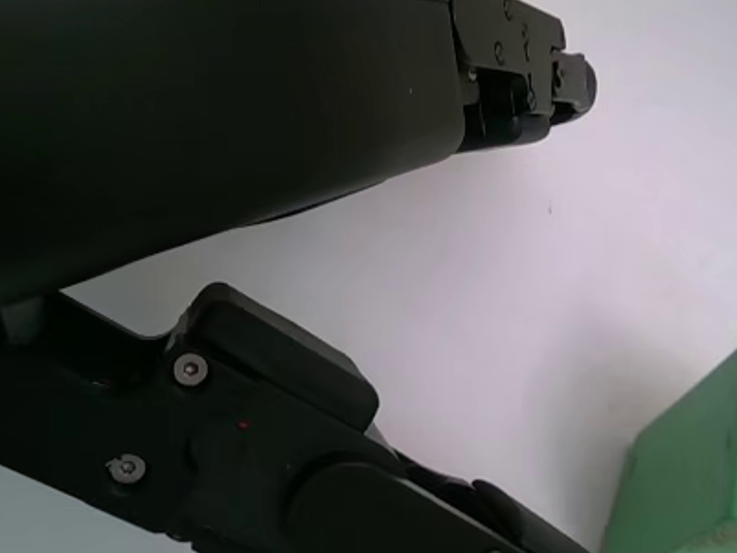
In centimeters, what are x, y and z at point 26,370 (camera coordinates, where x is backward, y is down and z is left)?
(-7.2, 0.9, 3.4)

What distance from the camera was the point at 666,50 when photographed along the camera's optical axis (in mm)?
336

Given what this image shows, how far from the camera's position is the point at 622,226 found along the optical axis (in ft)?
0.809

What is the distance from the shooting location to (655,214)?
0.842ft

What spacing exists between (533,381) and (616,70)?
17.5 cm

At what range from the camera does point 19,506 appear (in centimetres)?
13.6

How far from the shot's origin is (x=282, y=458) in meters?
0.080

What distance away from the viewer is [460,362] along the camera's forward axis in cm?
19.0

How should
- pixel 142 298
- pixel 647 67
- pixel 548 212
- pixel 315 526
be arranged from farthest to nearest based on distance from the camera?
pixel 647 67
pixel 548 212
pixel 142 298
pixel 315 526

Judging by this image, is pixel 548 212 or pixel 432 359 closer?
pixel 432 359

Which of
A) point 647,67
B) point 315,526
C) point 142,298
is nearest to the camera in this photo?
point 315,526

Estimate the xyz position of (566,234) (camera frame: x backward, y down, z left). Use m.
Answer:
(-0.237, -0.014, -0.066)

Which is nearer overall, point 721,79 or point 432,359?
point 432,359

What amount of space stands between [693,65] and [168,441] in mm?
334

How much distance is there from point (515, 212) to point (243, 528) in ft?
0.571

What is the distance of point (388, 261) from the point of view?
205 millimetres

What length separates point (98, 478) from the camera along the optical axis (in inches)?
2.99

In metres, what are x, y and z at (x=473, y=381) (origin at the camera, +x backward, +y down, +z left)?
(-0.188, 0.028, -0.028)

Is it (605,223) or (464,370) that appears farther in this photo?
(605,223)

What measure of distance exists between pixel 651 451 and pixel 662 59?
0.222 meters

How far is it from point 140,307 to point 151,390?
0.096 metres

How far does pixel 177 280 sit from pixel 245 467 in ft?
0.339

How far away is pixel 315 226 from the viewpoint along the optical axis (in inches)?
8.01
